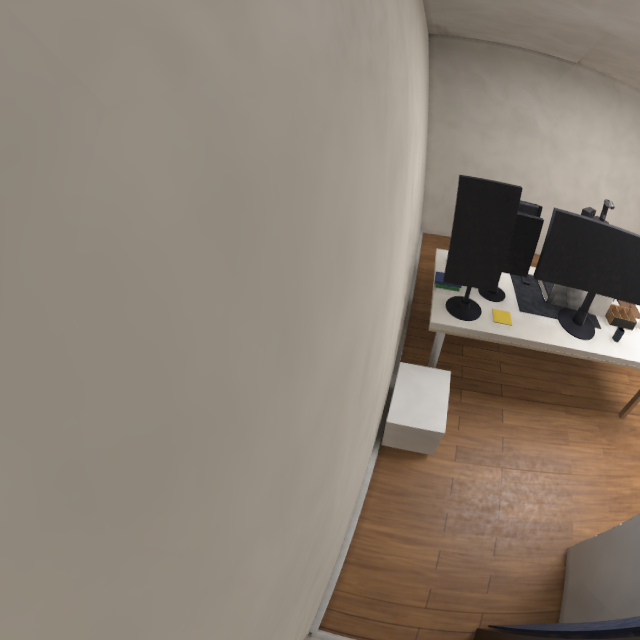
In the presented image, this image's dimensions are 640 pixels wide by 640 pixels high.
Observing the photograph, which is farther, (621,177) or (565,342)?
(621,177)

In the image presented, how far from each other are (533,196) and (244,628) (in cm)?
487.5

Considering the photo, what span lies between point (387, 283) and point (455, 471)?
66.46 inches

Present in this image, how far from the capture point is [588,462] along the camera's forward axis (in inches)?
65.20

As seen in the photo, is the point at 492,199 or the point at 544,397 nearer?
the point at 492,199

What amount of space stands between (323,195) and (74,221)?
0.22m

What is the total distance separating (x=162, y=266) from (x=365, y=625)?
205.9cm

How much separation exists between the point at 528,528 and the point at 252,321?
2.34m

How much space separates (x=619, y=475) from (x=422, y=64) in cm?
339.2

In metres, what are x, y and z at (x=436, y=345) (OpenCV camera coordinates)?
(0.809, 0.177, 2.084)

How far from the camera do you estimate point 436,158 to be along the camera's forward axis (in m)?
3.66

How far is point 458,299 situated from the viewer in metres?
2.04

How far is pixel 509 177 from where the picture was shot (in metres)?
3.42

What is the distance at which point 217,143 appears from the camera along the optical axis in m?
0.12

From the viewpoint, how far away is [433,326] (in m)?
1.93

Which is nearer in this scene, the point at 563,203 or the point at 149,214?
the point at 149,214

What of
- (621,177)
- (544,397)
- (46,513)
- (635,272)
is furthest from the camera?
(621,177)

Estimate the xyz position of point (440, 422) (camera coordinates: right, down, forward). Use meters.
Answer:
(0.740, 0.629, 1.771)

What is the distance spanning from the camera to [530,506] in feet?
5.08

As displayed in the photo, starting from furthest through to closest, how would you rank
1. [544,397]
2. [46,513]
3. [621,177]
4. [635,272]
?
[621,177] → [544,397] → [635,272] → [46,513]

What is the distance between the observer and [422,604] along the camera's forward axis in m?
1.22

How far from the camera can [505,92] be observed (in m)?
2.71

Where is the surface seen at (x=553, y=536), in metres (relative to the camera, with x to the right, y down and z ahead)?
(1.561, 1.448, 1.339)
